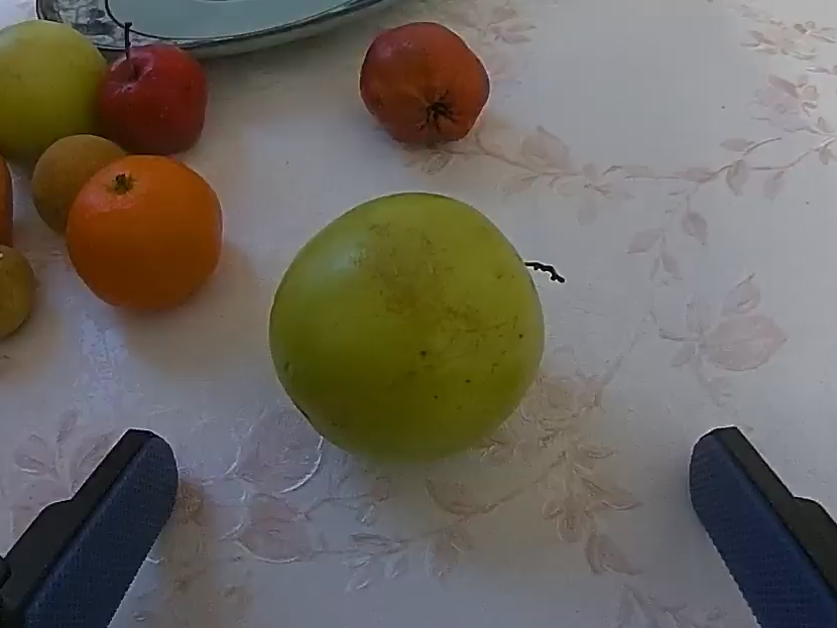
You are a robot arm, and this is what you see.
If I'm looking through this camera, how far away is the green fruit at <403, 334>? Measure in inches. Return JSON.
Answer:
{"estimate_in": 3.5}
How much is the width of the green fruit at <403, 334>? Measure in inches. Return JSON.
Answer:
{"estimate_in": 1.7}
